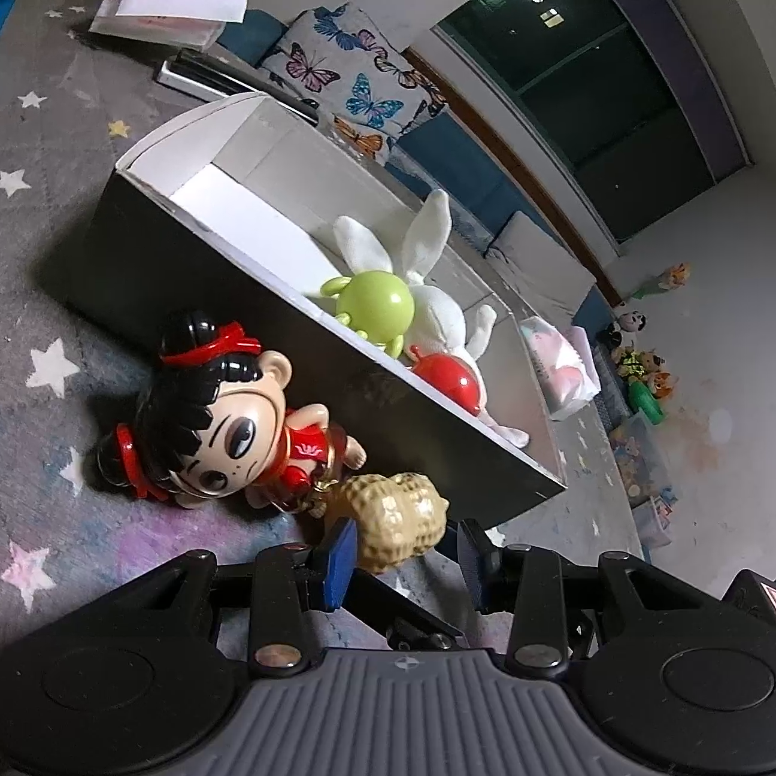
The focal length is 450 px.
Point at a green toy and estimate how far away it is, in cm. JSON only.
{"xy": [373, 301], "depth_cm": 26.2}
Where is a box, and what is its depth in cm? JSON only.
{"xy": [217, 214], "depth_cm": 24.8}
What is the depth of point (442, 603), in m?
0.244
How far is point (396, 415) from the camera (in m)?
0.198
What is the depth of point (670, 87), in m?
1.859
